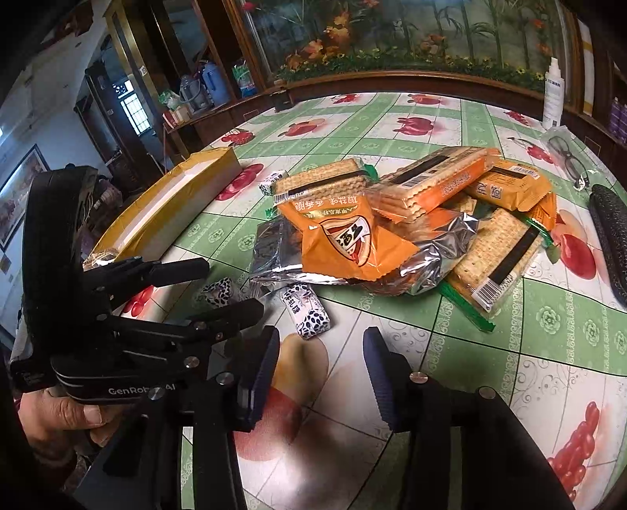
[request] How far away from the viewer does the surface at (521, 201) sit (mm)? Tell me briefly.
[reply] It's roughly 127 millimeters from the lens.
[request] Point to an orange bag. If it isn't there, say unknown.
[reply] (344, 239)
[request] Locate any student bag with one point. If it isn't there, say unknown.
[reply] unknown
